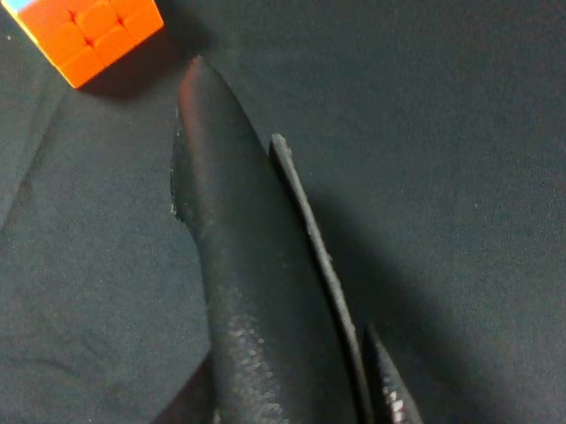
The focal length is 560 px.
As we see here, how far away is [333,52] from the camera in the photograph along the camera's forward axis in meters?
0.287

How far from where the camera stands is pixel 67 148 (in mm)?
270

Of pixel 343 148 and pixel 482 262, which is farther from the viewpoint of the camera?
pixel 343 148

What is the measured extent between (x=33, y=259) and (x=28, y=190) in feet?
0.113

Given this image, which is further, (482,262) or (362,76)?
(362,76)

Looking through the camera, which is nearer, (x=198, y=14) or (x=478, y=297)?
(x=478, y=297)

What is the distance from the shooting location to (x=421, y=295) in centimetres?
23.4

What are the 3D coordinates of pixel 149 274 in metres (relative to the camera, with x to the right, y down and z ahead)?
(-0.058, 0.027, 0.245)

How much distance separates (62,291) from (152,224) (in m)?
0.047

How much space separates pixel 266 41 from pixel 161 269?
13.1 centimetres

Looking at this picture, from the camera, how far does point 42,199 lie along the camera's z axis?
26.0cm

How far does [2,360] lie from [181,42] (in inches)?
6.81

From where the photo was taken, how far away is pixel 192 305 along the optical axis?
0.782 ft

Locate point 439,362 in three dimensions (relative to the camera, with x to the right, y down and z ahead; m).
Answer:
(0.062, 0.060, 0.224)

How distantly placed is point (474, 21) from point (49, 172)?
22.4 cm

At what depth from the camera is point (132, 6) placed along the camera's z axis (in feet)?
0.898

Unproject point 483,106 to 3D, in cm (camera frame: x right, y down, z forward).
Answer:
(9.6, -5.1, 27.0)

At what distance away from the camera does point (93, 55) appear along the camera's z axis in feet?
0.906

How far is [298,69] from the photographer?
0.931ft

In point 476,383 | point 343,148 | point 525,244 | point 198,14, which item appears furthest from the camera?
point 198,14

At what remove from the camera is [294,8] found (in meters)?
0.299

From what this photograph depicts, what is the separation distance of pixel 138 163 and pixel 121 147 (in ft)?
0.041

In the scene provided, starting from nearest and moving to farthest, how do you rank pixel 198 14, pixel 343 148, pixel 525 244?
pixel 525 244 < pixel 343 148 < pixel 198 14
